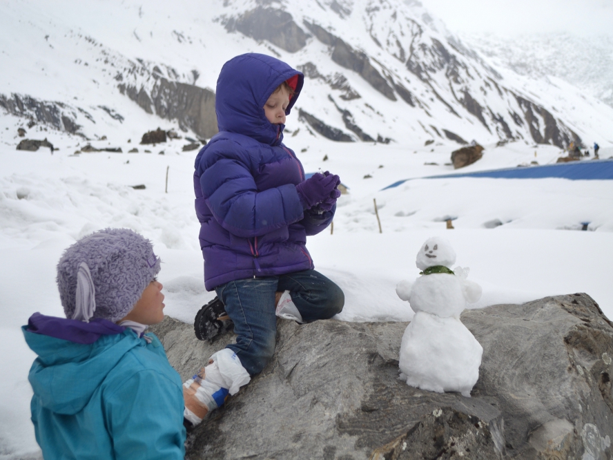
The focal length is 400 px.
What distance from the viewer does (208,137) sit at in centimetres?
4242

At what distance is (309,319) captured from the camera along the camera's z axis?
74.8 inches

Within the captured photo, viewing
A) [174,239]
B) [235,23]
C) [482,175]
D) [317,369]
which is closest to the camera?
[317,369]

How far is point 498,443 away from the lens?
4.13 ft

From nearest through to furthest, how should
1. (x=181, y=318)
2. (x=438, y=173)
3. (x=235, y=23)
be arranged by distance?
(x=181, y=318), (x=438, y=173), (x=235, y=23)

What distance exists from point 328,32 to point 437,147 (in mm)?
50677

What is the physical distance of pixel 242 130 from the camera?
1.78 meters

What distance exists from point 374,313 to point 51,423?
4.99 ft

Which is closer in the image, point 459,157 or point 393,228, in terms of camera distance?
point 393,228

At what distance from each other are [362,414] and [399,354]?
13.5 inches

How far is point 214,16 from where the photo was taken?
259 feet

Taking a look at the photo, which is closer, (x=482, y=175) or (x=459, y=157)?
(x=482, y=175)

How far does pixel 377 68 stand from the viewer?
2377 inches

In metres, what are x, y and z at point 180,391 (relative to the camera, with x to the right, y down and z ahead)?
(-0.36, 0.46, 1.12)

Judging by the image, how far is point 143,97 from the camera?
4511 cm

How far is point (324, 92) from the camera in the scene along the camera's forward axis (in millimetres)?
57014

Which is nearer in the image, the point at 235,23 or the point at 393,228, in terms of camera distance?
the point at 393,228

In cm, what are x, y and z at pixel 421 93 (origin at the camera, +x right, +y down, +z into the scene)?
(1777, -2113, 6188)

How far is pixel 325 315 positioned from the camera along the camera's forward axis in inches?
75.4

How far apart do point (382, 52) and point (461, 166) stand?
193 feet

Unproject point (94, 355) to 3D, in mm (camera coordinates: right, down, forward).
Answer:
(-551, 325, 1010)

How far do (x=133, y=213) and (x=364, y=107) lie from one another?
5128cm

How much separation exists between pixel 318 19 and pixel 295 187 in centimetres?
8061
